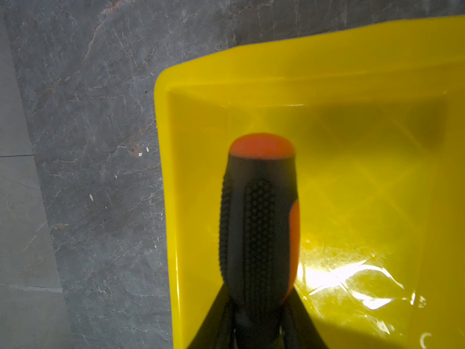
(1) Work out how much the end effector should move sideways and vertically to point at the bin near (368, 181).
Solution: Shift it 0.082 m right and 0.016 m up.
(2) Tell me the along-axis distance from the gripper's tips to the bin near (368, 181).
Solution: Around 0.066 m forward.
